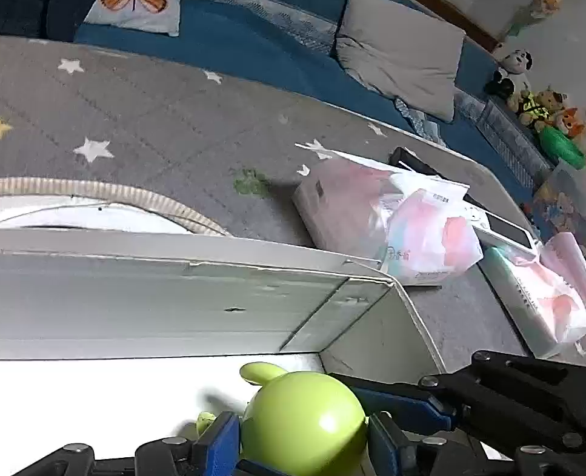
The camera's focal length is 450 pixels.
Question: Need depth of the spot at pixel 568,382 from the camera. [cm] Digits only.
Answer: 14.2

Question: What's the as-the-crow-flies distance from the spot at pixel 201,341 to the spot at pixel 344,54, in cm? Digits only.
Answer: 177.9

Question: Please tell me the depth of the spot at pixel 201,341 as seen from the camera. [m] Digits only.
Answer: 0.200

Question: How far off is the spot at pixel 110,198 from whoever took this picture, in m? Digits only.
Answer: 0.255

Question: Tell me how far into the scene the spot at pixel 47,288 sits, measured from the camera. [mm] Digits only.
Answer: 142

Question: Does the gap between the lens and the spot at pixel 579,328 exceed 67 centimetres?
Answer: No.

